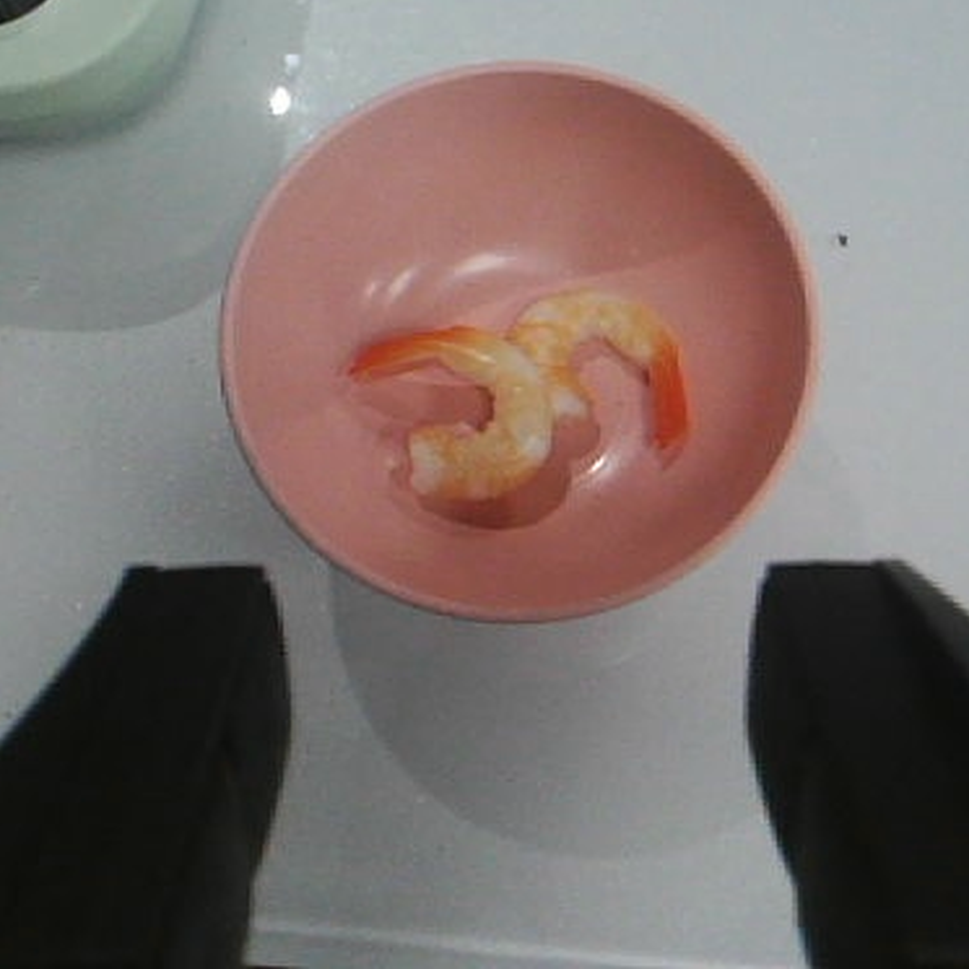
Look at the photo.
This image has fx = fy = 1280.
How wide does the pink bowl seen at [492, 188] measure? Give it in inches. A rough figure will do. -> 5 inches
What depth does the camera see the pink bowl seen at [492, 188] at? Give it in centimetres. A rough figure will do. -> 34 centimetres
